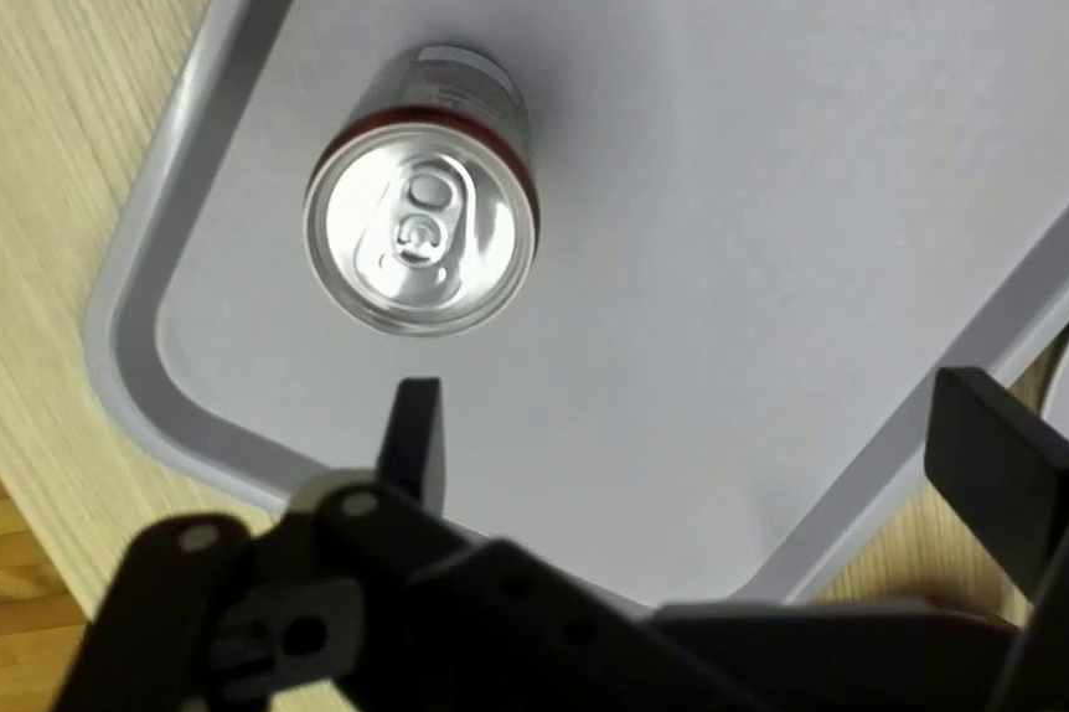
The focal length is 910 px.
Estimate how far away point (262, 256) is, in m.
0.325
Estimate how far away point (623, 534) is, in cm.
37.8
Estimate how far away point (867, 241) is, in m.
0.324
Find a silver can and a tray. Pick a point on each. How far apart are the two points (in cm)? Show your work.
Silver can: at (423, 216), depth ≈ 21.0 cm
Tray: at (891, 83), depth ≈ 30.0 cm
Gap in the image plane ≈ 15.5 cm
Depth gap = 30.0 − 21.0 = 9.0 cm
Distance = √(gap in the image plane² + depth gap²) = √(15.5² + 9.0²) = 17.9 cm
